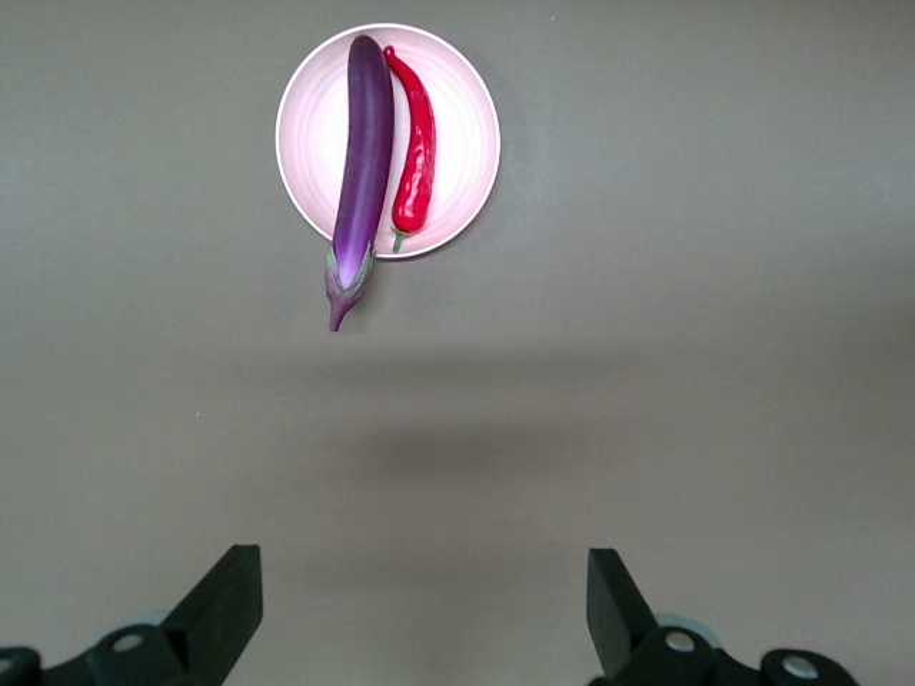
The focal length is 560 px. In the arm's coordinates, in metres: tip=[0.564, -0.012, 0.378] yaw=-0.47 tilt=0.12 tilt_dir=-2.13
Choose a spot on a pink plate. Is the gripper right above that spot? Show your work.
Pink plate: pixel (312, 115)
Spot straight below the gripper: (455, 332)
Offset right in the image ≈ -0.123 m
Offset up in the image ≈ 0.202 m
Image right, in the arm's axes = (cos(yaw), sin(yaw)) = (cos(-0.47), sin(-0.47)) = (0.892, -0.453)
Image up, in the arm's axes = (-sin(yaw), cos(yaw)) = (0.453, 0.892)
Move = offset right * image right + offset up * image up = -0.123 * (0.892, -0.453) + 0.202 * (0.453, 0.892) = (-0.018, 0.236) m
New position = tip + move = (0.564, -0.012) + (-0.018, 0.236) = (0.546, 0.224) m
Length of the move = sqrt((-0.018)^2 + 0.236^2) = 0.237 m
Lined up (within 0.02 m)? 0.237 >= 0.02, so no
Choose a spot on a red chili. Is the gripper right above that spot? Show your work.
Red chili: pixel (415, 192)
Spot straight below the gripper: (455, 332)
Offset right in the image ≈ -0.032 m
Offset up in the image ≈ 0.132 m
Image right, in the arm's axes = (cos(yaw), sin(yaw)) = (cos(-0.47), sin(-0.47)) = (0.892, -0.453)
Image up, in the arm's axes = (-sin(yaw), cos(yaw)) = (0.453, 0.892)
Move = offset right * image right + offset up * image up = -0.032 * (0.892, -0.453) + 0.132 * (0.453, 0.892) = (0.031, 0.132) m
New position = tip + move = (0.564, -0.012) + (0.031, 0.132) = (0.595, 0.120) m
Length of the move = sqrt(0.031^2 + 0.132^2) = 0.136 m
Lined up (within 0.02 m)? 0.136 >= 0.02, so no
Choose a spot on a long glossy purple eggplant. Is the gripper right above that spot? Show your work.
Long glossy purple eggplant: pixel (350, 257)
Spot straight below the gripper: (455, 332)
Offset right in the image ≈ -0.086 m
Offset up in the image ≈ 0.076 m
Image right, in the arm's axes = (cos(yaw), sin(yaw)) = (cos(-0.47), sin(-0.47)) = (0.892, -0.453)
Image up, in the arm's axes = (-sin(yaw), cos(yaw)) = (0.453, 0.892)
Move = offset right * image right + offset up * image up = -0.086 * (0.892, -0.453) + 0.076 * (0.453, 0.892) = (-0.042, 0.107) m
New position = tip + move = (0.564, -0.012) + (-0.042, 0.107) = (0.522, 0.095) m
Length of the move = sqrt((-0.042)^2 + 0.107^2) = 0.115 m
Lined up (within 0.02 m)? 0.115 >= 0.02, so no
